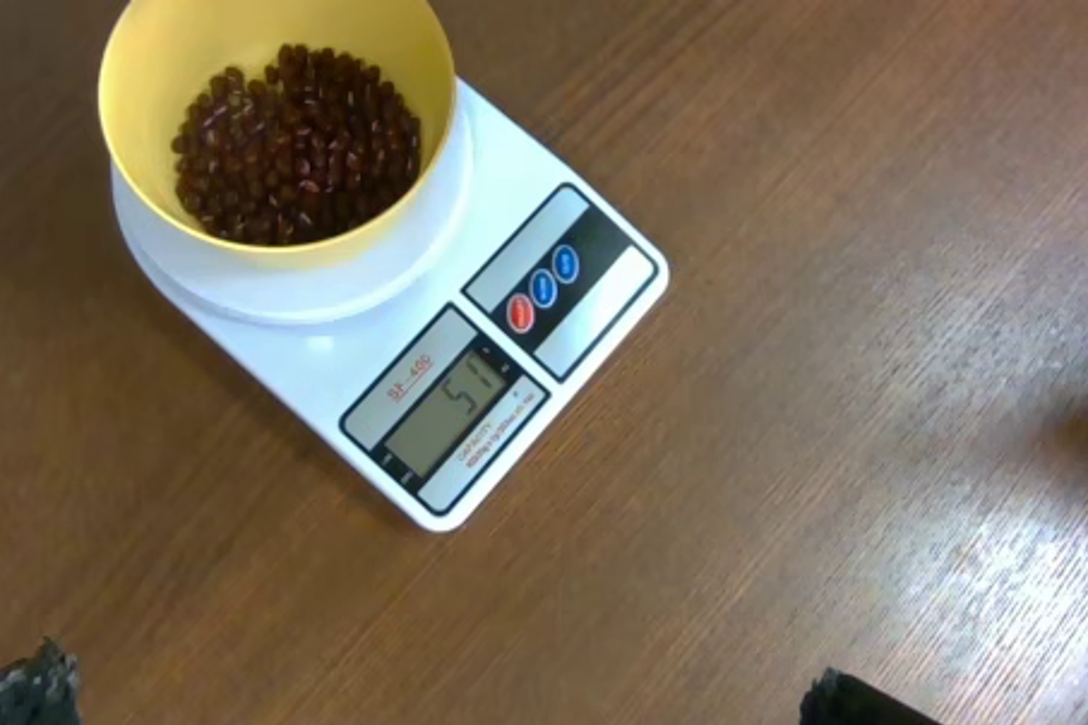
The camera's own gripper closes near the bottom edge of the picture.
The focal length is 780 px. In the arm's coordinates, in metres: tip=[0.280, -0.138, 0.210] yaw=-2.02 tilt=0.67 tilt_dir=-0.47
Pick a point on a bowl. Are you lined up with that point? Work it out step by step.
Bowl: at (178, 37)
Spot straight below the gripper: (436, 637)
Offset right in the picture ~ -0.098 m
Offset up in the picture ~ 0.213 m
Picture right, in the arm's axes = (cos(yaw), sin(yaw)) = (cos(-2.02), sin(-2.02)) = (-0.434, -0.901)
Picture up, in the arm's axes = (-sin(yaw), cos(yaw)) = (0.901, -0.434)
Move = offset right * picture right + offset up * picture up = -0.098 * (-0.434, -0.901) + 0.213 * (0.901, -0.434) = (0.234, -0.004) m
Target = tip + move = (0.280, -0.138) + (0.234, -0.004) = (0.514, -0.142) m
Length of the move = sqrt(0.234**2 + (-0.004)**2) = 0.234 m
Lined up (within 0.02 m)? 0.234 >= 0.02, so no
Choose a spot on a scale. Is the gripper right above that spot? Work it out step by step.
Scale: at (452, 334)
Spot straight below the gripper: (436, 637)
Offset right in the picture ~ 0.004 m
Offset up in the picture ~ 0.118 m
Picture right, in the arm's axes = (cos(yaw), sin(yaw)) = (cos(-2.02), sin(-2.02)) = (-0.434, -0.901)
Picture up, in the arm's axes = (-sin(yaw), cos(yaw)) = (0.901, -0.434)
Move = offset right * picture right + offset up * picture up = 0.004 * (-0.434, -0.901) + 0.118 * (0.901, -0.434) = (0.105, -0.055) m
Target = tip + move = (0.280, -0.138) + (0.105, -0.055) = (0.385, -0.193) m
Length of the move = sqrt(0.105**2 + (-0.055)**2) = 0.119 m
Lined up (within 0.02 m)? 0.119 >= 0.02, so no
